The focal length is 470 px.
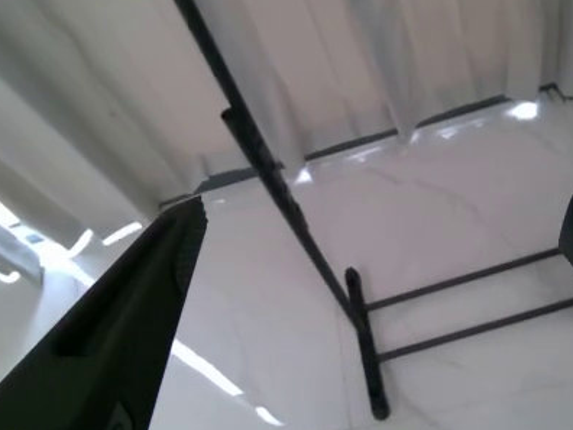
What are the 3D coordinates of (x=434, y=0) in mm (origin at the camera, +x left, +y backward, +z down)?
(-420, -1290, -606)

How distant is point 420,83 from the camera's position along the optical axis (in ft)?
4.795

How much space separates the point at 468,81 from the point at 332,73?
0.442 metres

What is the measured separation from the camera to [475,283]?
1.140 m

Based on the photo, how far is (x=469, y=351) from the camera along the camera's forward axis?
1042 millimetres

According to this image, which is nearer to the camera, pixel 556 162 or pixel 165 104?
pixel 556 162

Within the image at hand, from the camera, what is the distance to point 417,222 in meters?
1.321

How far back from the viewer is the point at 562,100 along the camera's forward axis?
1.393 metres

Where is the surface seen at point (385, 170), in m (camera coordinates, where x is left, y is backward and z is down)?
(-0.321, -1.488, -0.144)

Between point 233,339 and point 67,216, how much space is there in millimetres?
730

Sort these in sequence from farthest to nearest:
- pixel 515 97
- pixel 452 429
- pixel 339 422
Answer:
pixel 515 97 > pixel 339 422 > pixel 452 429

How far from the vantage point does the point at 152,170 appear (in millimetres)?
1653

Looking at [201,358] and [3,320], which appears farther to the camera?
[3,320]

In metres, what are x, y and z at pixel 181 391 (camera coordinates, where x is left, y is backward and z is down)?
(0.271, -1.271, 0.466)

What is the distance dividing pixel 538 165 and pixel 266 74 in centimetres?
84.5

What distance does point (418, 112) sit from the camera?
4.952 feet

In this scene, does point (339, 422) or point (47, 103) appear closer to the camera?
point (339, 422)

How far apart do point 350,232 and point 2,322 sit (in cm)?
121.2

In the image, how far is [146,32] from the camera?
1296 mm

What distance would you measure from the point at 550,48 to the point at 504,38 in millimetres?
139

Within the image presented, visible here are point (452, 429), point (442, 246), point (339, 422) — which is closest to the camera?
point (452, 429)

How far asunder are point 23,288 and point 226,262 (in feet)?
2.525

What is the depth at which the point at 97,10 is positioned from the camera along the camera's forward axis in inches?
49.53
